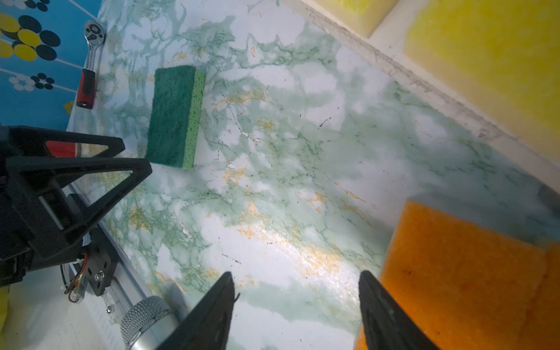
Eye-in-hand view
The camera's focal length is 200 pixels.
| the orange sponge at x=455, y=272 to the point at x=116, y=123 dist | 19in |
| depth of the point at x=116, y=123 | 13in |
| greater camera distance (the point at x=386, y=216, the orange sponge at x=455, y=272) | the point at x=386, y=216 |
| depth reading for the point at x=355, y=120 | 6in |
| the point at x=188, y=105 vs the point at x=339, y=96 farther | the point at x=188, y=105 |
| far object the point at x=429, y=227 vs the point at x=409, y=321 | the point at x=429, y=227 |
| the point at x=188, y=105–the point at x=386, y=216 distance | 9in |
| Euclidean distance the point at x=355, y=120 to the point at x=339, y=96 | 1in |
